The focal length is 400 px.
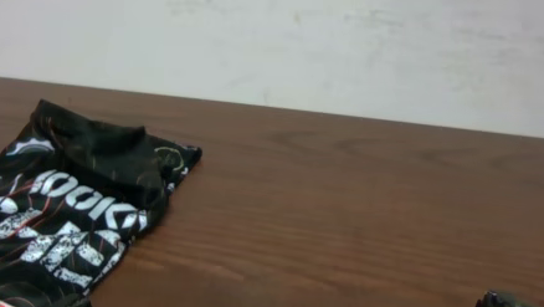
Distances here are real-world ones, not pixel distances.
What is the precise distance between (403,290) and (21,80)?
635 millimetres

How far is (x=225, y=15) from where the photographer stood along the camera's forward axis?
0.565 metres

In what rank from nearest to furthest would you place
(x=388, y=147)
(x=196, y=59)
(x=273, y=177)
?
(x=273, y=177), (x=388, y=147), (x=196, y=59)

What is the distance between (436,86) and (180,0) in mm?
381

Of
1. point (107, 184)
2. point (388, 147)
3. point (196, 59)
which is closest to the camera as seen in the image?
point (107, 184)

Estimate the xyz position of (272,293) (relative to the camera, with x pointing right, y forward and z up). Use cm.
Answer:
(0.1, 30.4, -10.8)

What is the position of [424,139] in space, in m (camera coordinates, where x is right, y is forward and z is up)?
(0.215, 0.562, 0.019)

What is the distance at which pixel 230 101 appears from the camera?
62.4 cm

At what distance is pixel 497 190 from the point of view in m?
0.460

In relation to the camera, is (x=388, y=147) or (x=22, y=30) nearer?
(x=388, y=147)

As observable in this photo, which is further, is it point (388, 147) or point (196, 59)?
point (196, 59)

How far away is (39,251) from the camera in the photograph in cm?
28.7

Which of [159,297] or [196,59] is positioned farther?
[196,59]

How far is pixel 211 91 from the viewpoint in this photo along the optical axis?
24.39 inches

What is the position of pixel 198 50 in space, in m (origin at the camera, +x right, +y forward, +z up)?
(-0.106, 0.593, 0.148)

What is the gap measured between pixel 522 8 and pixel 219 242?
49.2 centimetres

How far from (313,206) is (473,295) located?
164mm

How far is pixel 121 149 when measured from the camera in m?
0.426

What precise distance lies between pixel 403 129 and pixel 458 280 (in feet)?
0.965

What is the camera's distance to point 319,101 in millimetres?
610

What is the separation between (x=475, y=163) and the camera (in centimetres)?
51.4

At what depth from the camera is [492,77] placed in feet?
1.865

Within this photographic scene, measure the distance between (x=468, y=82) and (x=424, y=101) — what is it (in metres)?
0.066
